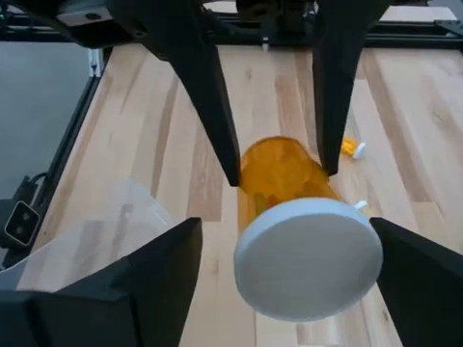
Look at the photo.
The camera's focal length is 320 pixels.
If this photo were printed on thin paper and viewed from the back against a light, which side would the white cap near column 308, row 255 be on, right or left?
Left.
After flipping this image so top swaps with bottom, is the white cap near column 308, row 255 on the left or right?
Right.
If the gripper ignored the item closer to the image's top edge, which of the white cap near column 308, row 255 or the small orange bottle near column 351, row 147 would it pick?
The white cap.
